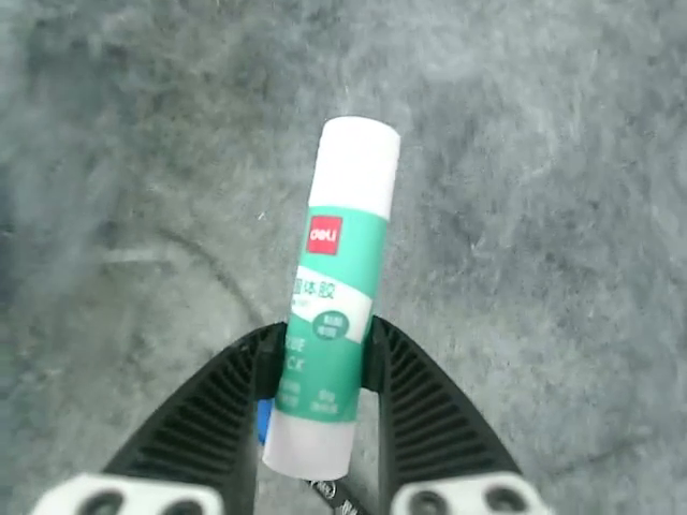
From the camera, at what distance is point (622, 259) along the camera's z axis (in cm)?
19.4

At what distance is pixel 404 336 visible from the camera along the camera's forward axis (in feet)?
0.398

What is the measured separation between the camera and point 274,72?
0.175 meters

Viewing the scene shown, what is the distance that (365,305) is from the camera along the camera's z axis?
127 mm

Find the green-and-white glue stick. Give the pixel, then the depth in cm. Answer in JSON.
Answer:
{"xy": [341, 269], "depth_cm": 12.4}

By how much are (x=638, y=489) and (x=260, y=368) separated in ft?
0.643

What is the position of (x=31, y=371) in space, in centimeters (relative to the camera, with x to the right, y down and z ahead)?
(-12.9, 4.5, 19.3)

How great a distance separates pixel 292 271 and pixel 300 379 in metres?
0.074

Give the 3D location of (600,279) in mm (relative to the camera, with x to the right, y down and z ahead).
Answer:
(99, 9, 195)

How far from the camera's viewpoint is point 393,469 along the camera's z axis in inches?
3.35

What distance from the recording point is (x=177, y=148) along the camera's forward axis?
0.179 metres

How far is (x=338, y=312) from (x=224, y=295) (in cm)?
8.3

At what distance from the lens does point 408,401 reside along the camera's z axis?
3.94 inches

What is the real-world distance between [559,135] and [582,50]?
3.1 centimetres

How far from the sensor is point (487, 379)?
0.202 meters
